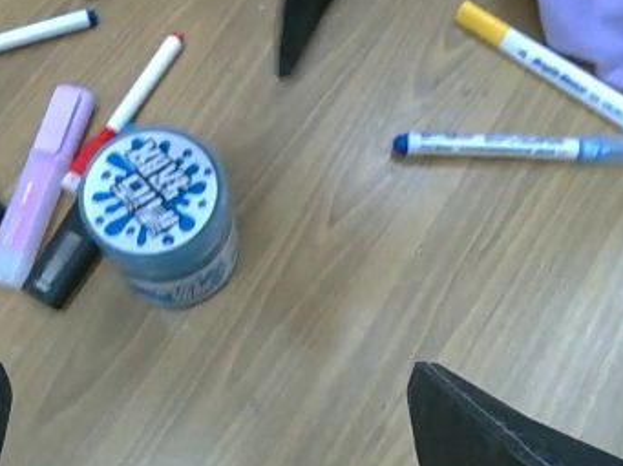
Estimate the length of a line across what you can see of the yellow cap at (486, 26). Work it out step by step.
Actual size ~ 3.1 cm
Edge pixels: (458, 9), (505, 38)
Size in the image = sqrt((505 - 458)**2 + (38 - 9)**2) = 55 px
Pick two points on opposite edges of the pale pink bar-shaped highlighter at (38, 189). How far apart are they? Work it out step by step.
Actual size ~ 11.7 cm
Edge pixels: (0, 284), (79, 87)
Size in the image = sqrt((79 - 0)**2 + (284 - 87)**2) = 212 px
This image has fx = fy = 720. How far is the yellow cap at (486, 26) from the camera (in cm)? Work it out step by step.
Depth = focal length * actual size / size in the image = 720 * 3.1 / 55 = 40.6 cm
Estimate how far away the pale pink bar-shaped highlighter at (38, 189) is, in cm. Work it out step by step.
Depth = focal length * actual size / size in the image = 720 * 11.7 / 212 = 39.7 cm
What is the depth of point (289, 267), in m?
0.37
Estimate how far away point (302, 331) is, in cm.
35.6
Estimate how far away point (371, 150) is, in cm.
38.5
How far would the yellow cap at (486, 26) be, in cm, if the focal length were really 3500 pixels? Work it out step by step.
Depth = focal length * actual size / size in the image = 3500 * 3.1 / 55 = 197.3 cm
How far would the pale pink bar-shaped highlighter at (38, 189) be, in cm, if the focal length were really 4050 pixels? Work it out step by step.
Depth = focal length * actual size / size in the image = 4050 * 11.7 / 212 = 223.5 cm
